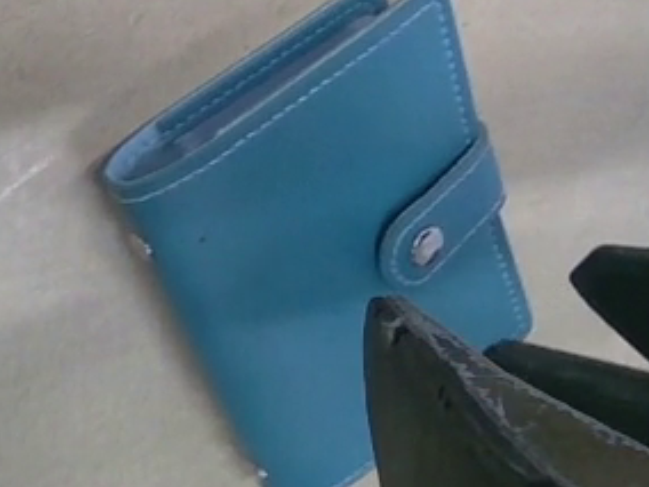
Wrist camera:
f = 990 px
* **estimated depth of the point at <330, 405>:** 22.6 cm.
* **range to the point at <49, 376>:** 19.7 cm.
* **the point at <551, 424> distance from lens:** 9.8 cm.
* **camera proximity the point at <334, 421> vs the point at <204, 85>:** The point at <204, 85>.
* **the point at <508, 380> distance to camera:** 11.1 cm.
